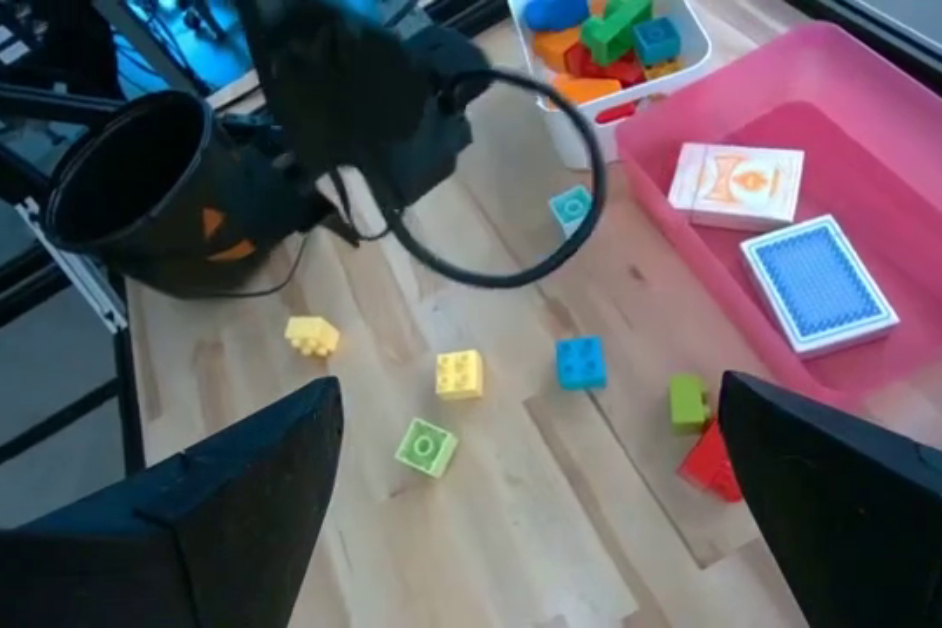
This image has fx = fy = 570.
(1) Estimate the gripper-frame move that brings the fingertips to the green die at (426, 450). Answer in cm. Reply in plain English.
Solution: Using the gripper's own axes, the move from the fingertips to the green die at (426, 450) is 5.9 cm to the left, 18.8 cm down and 25.9 cm forward.
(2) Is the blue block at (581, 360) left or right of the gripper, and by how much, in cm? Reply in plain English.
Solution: Seen from the wrist camera, the blue block at (581, 360) is offset from the fingertips by 5.3 cm to the right.
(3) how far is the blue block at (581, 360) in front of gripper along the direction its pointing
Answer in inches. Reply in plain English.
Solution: Depth-wise, along the approach, the blue block at (581, 360) lies in front of the fingers by 10.7 in.
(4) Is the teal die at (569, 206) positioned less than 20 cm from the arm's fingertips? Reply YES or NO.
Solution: NO.
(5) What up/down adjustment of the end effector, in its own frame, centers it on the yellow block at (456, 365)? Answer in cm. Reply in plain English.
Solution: The gripper's vertical error to the yellow block at (456, 365), expressed in its own frame, is 13.8 cm down.
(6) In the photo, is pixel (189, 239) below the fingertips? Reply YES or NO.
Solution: NO.
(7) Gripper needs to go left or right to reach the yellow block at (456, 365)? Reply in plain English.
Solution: Horizontally, the yellow block at (456, 365) is offset from the gripper to the left.
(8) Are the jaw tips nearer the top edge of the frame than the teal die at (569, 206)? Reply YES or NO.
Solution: NO.
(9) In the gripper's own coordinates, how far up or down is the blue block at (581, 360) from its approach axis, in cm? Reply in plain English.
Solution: In the tool frame, the vertical correction needed to align with the blue block at (581, 360) is 12.1 cm down.
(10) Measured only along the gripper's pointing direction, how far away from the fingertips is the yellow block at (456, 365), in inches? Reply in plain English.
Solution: The approach-axis offset between the TCP and the yellow block at (456, 365) is 11.7 in.
